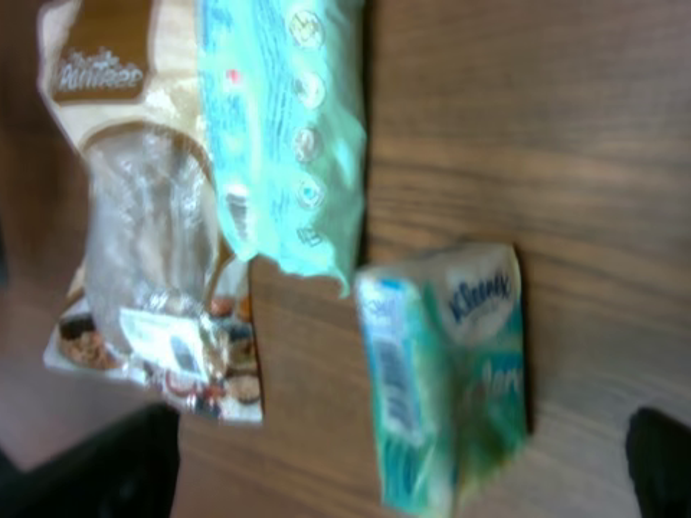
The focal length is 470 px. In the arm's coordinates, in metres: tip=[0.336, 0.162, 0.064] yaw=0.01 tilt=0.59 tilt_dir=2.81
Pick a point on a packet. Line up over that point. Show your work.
Packet: pixel (439, 301)
Going straight down, the gripper lands at: (522, 329)
Offset right in the image ≈ -0.011 m
Offset up in the image ≈ 0.017 m
Image right, in the arm's axes = (cos(yaw), sin(yaw)) = (cos(0.01), sin(0.01)) = (1.000, 0.010)
Image up, in the arm's axes = (-sin(yaw), cos(yaw)) = (-0.010, 1.000)
Move = offset right × image right + offset up × image up = -0.011 × (1.000, 0.010) + 0.017 × (-0.010, 1.000) = (-0.011, 0.017) m
Goal = tip + move = (0.336, 0.162) + (-0.011, 0.017) = (0.325, 0.179) m
Length of the move = √((-0.011)² + 0.017²) = 0.02025 m
Lined up before the move (within 0.02 m)? 0.02025 ≥ 0.02, so no
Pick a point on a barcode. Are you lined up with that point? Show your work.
Barcode: pixel (392, 361)
Going straight down, the gripper lands at: (522, 329)
Offset right in the image ≈ -0.022 m
Offset up in the image ≈ -0.001 m
Image right, in the arm's axes = (cos(yaw), sin(yaw)) = (cos(0.01), sin(0.01)) = (1.000, 0.010)
Image up, in the arm's axes = (-sin(yaw), cos(yaw)) = (-0.010, 1.000)
Move = offset right × image right + offset up × image up = -0.022 × (1.000, 0.010) + (-0.001) × (-0.010, 1.000) = (-0.022, -0.001) m
Goal = tip + move = (0.336, 0.162) + (-0.022, -0.001) = (0.314, 0.161) m
Length of the move = √((-0.022)² + (-0.001)²) = 0.022 m
Lined up (within 0.02 m)? 0.022 ≥ 0.02, so no
